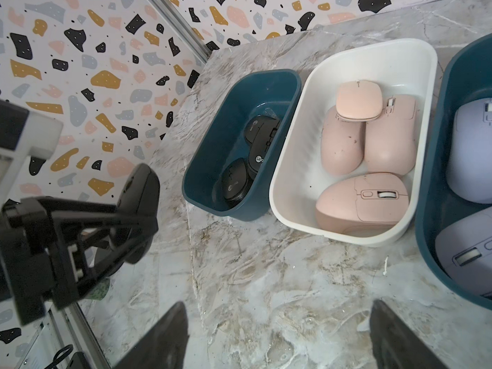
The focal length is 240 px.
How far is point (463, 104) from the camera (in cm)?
27.4
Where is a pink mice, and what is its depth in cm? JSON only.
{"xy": [363, 203], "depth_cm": 25.7}
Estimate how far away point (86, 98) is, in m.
0.567
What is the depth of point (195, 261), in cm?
39.8
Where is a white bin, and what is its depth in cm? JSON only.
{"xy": [398, 63], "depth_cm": 30.9}
